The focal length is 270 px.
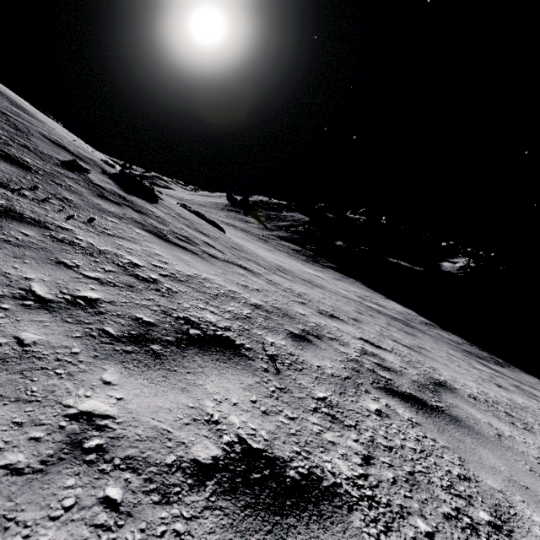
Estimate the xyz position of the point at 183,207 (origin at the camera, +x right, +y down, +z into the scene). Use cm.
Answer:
(-338, -246, 1055)

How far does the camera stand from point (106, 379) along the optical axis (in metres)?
1.22

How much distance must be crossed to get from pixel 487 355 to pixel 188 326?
79.4 feet

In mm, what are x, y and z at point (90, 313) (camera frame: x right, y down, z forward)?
(-1073, 260, 1616)

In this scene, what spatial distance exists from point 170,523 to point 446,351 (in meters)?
12.4

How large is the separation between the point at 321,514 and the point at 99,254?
255 cm

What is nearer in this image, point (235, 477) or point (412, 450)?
point (235, 477)

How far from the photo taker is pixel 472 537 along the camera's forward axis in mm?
1357

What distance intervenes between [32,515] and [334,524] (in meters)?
1.03

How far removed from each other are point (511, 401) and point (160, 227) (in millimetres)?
8304

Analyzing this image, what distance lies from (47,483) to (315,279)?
16.5 metres

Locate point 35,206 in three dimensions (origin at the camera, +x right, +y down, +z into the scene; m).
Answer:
(-2.51, -0.68, 2.89)

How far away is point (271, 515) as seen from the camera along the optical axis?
1000 millimetres

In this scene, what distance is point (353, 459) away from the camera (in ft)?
4.99

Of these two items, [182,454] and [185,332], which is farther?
[185,332]

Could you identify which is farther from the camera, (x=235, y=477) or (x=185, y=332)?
(x=185, y=332)

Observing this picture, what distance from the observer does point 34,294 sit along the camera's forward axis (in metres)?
1.53

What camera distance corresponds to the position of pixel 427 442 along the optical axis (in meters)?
2.12

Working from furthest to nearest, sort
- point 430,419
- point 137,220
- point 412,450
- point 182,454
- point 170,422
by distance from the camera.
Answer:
point 137,220
point 430,419
point 412,450
point 170,422
point 182,454

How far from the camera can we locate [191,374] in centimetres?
155

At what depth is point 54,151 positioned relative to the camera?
5477 millimetres

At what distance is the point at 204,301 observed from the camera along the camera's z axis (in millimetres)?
2707

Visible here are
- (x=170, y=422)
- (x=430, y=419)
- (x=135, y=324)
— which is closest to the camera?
(x=170, y=422)
